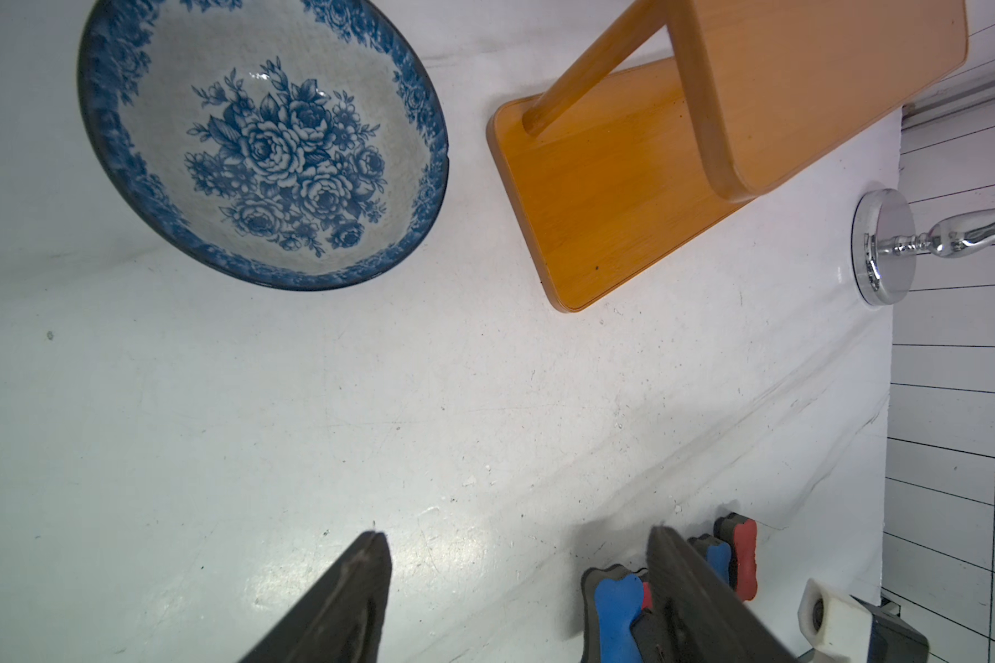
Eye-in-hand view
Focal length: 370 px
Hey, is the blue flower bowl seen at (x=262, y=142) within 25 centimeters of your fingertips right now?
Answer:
Yes.
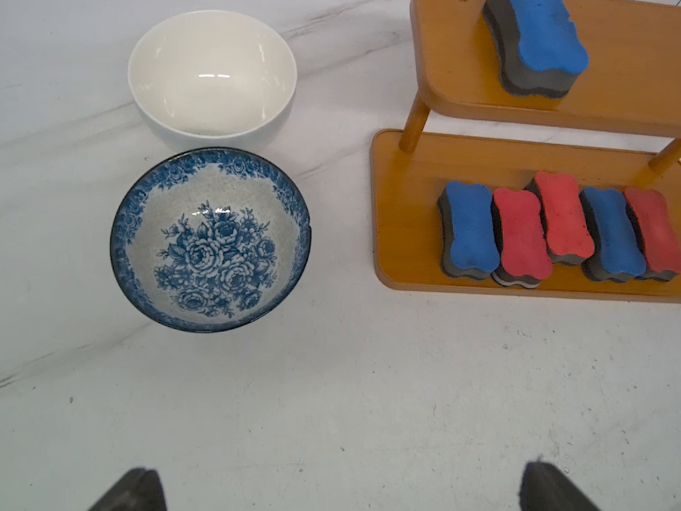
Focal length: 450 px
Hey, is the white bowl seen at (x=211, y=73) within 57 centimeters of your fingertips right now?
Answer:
Yes.
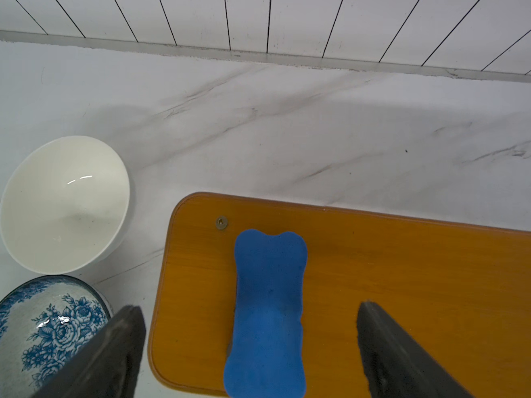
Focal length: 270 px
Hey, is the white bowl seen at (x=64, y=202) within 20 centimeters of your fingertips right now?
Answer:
No.
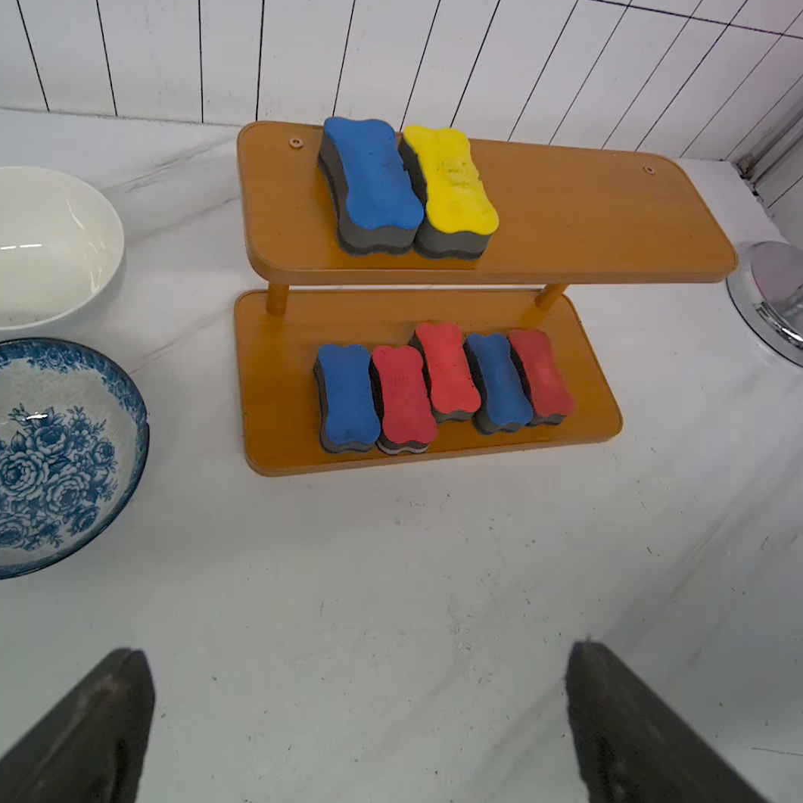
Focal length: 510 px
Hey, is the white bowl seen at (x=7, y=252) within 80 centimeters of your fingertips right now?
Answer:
Yes.
